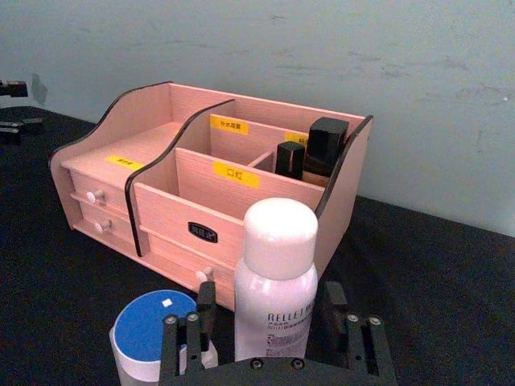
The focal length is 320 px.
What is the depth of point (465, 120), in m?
0.36
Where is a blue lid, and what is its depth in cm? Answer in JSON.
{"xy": [138, 326], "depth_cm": 19.8}
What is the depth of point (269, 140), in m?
0.33
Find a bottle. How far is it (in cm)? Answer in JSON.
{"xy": [276, 281], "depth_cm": 14.9}
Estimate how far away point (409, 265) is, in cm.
33.0
